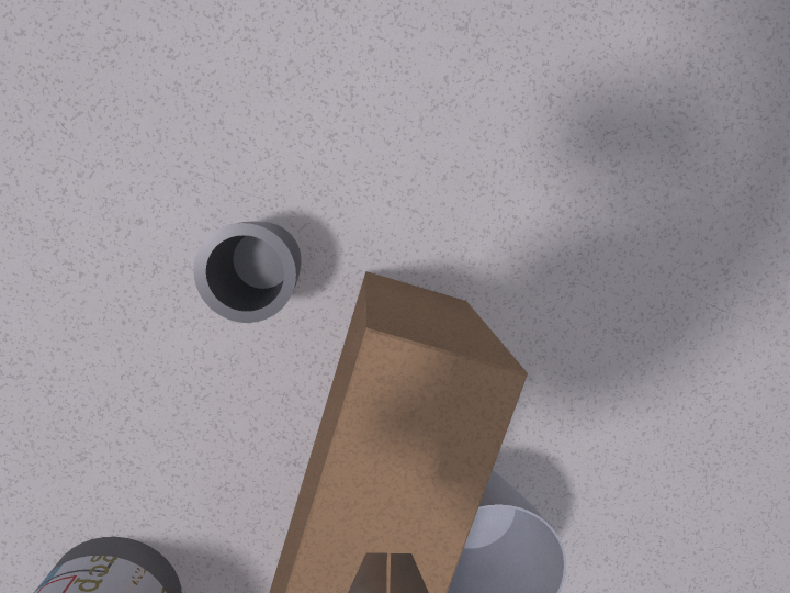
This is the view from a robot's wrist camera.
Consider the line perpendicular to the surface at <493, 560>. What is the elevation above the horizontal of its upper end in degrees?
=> ~13 deg
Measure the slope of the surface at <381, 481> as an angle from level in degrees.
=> ~0 deg
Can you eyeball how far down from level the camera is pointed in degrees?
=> ~78 deg
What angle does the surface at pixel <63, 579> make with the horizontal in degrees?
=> ~90 deg
